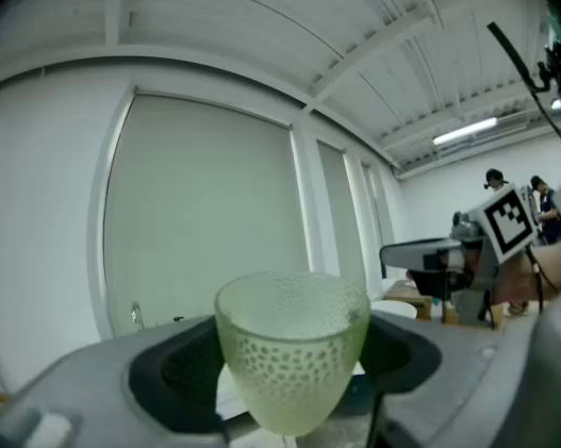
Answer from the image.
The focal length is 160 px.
estimated 3D distance, the cup at (x=292, y=349) to the spot at (x=356, y=114) (feet): 10.7
the cup at (x=292, y=349) depth (feet): 0.2
depth of the spot at (x=184, y=205) (feet): 3.7
distance between the spot at (x=184, y=205) and the spot at (x=212, y=169) (feet): 1.4
